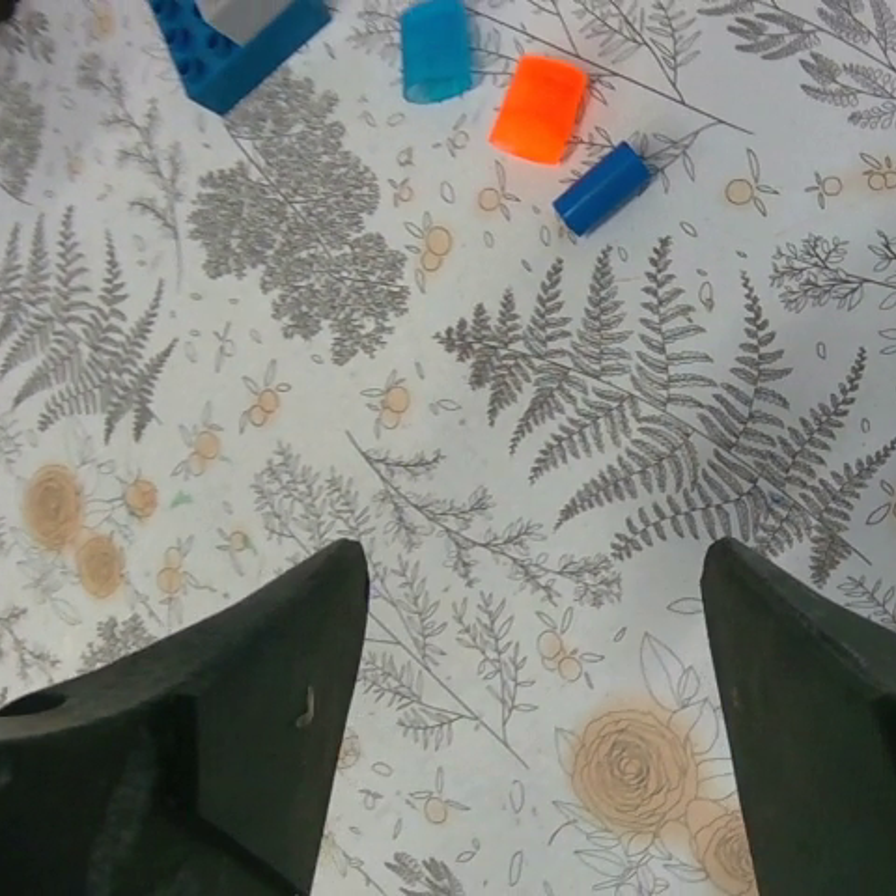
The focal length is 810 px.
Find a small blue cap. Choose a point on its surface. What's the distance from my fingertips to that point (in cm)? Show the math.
Where the fingertips would meet: at (533, 556), depth ≈ 14.9 cm
Small blue cap: at (598, 195), depth ≈ 25.9 cm
Forward = object depth - fingertip depth = 25.9 - 14.9 = 11.0 cm
Right of the fingertips ≈ 2.0 cm
Down from the fingertips ≈ -10.2 cm
Total distance = √(forward² + right² + down²) = √(11.0² + 2.0² + (-10.2)²) = 15.1 cm
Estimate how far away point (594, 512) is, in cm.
27.0
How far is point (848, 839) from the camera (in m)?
0.080
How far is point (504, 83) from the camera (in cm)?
28.8
